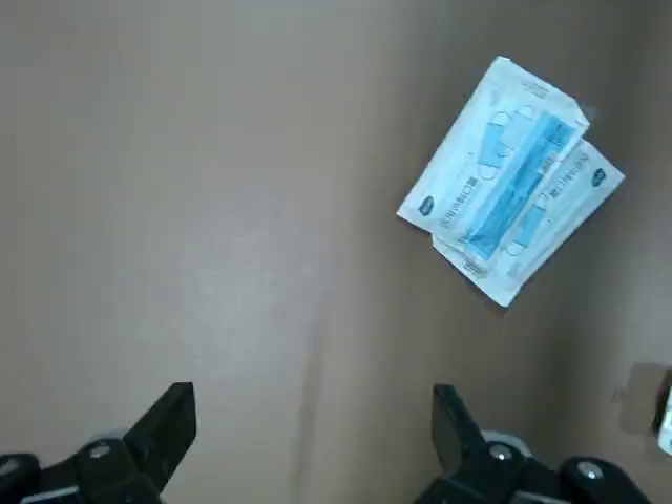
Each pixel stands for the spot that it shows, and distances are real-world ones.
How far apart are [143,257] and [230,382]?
21.6cm

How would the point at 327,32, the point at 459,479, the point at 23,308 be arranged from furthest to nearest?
the point at 23,308 → the point at 327,32 → the point at 459,479

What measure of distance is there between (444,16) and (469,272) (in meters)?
0.342

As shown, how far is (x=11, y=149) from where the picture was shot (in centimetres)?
53.9

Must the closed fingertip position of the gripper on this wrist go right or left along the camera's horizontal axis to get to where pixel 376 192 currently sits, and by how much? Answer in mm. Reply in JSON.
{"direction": "right", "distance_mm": 61}

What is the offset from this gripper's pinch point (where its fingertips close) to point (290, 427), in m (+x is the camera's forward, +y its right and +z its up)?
(0.448, -0.062, -0.202)

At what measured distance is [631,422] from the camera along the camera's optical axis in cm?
61.4

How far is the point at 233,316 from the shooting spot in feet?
1.896

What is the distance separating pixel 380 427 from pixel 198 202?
1.376 ft

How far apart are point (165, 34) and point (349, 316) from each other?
0.448 meters

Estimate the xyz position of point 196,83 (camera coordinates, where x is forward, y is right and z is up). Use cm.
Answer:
(53.3, -18.6, 23.0)

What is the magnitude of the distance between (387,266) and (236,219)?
219 mm

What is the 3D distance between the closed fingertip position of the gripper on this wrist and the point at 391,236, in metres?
0.427

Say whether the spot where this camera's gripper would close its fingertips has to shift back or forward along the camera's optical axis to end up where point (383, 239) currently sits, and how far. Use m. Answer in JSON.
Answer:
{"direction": "forward", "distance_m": 0.411}

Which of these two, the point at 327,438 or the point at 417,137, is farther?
the point at 327,438

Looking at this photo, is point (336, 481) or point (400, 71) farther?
point (336, 481)

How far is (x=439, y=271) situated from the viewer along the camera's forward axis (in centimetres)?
57.6

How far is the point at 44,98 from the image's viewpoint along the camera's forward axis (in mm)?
531

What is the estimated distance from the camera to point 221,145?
54.5 centimetres

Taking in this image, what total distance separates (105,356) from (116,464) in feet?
1.881

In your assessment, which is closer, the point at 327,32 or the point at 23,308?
the point at 327,32

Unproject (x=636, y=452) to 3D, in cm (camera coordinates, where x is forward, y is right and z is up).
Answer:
(62.2, 45.9, -29.9)

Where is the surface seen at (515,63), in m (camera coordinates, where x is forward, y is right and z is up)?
(0.538, 0.236, 0.259)

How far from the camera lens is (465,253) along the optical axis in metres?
0.556

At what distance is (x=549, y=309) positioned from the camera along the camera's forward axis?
1.924ft

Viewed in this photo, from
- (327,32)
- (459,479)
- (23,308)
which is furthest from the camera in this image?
(23,308)

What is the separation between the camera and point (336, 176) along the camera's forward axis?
1.817 feet
